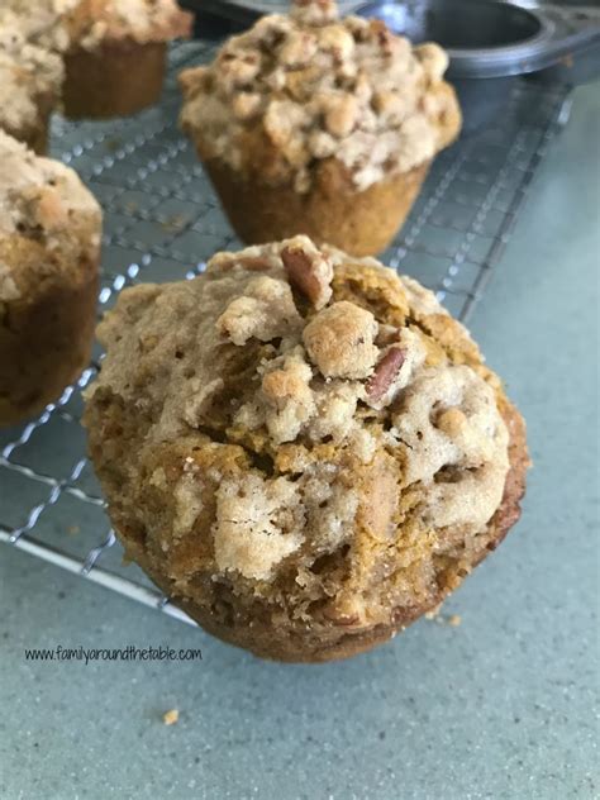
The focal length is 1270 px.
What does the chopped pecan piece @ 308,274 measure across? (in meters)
0.008 metres
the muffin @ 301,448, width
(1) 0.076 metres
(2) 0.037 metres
1
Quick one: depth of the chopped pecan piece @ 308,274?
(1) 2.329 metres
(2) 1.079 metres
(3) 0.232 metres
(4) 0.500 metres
3
